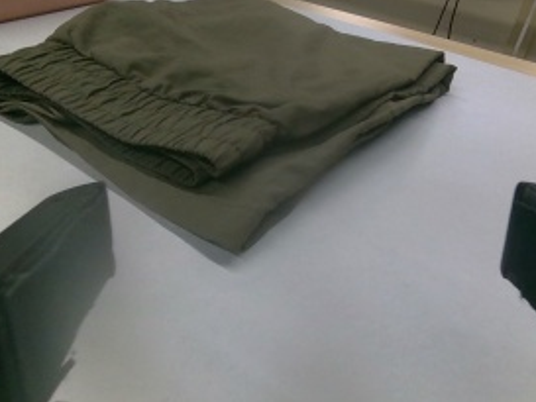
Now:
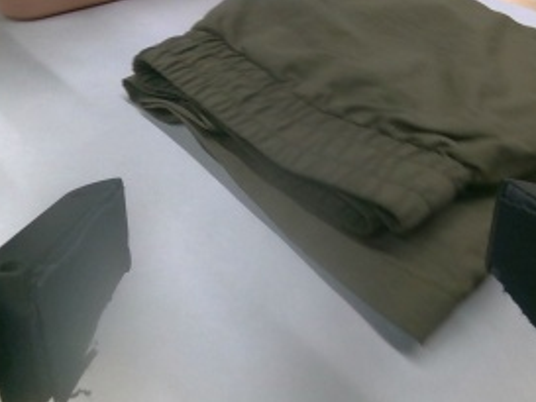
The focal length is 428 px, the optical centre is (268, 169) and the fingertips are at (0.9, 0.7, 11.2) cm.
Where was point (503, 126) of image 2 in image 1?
[307, 97]
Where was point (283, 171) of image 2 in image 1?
[125, 145]
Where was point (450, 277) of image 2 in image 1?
[255, 200]
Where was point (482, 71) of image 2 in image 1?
[297, 62]
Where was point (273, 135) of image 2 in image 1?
[117, 119]
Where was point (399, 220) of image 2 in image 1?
[214, 164]
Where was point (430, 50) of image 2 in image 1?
[260, 51]
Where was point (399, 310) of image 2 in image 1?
[217, 232]
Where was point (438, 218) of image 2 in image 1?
[253, 165]
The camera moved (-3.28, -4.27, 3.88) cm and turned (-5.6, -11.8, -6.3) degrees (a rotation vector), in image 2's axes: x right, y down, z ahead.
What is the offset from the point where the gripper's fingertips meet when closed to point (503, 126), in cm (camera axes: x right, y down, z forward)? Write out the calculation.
Match in image 1: (307, 97)
Lens distortion: small
Corrected for the turn = (307, 97) rotated by (5.6, 11.8, 6.3) degrees = (411, 59)
Disparity in x = 411 - 503 = -92 px
Pixels from centre = 411 - 268 = 143 px
Depth = (focal length × move right - pixels from centre × move ahead) / disparity = (428 × (-3.28) - 143 × 3.88) / (-92) = (-1403.84 - 554.84) / (-92) = -1958.68 / (-92) = 21.3 cm
Right of the camera = (x - centre x) × depth / focal length = (503 - 268) × 21.3 / 428 = 11.7 cm
Down from the camera = (y - centre y) × depth / focal length = (126 - 169) × 21.3 / 428 = -2.1 cm
From the fingertips = (right, down, depth) - fingertips = (11.7, -2.1, 21.3) - (0.9, 0.7, 11.2) = (10.8, -2.8, 10.1) cm
Is that point where the fingertips would close? no
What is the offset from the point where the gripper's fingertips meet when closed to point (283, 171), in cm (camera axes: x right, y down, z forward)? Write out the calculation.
Match in image 1: (125, 145)
Lens distortion: small
Corrected for the turn = (125, 145) rotated by (5.6, 11.8, 6.3) degrees = (222, 94)
Disparity in y = 94 - 171 = -77 px
Pixels from centre = 94 - 169 = -75 px
Depth = (focal length × move down - pixels from centre × move ahead) / disparity = (428 × (-4.27) - (-75) × 3.88) / (-77) = (-1827.56 - (-291)) / (-77) = -1536.56 / (-77) = 20.0 cm
Right of the camera = (x - centre x) × depth / focal length = (283 - 268) × 20.0 / 428 = 0.7 cm
Down from the camera = (y - centre y) × depth / focal length = (171 - 169) × 20.0 / 428 = 0.1 cm
From the fingertips = (right, down, depth) - fingertips = (0.7, 0.1, 20.0) - (0.9, 0.7, 11.2) = (-0.2, -0.6, 8.8) cm
Is that point where the fingertips would close? no
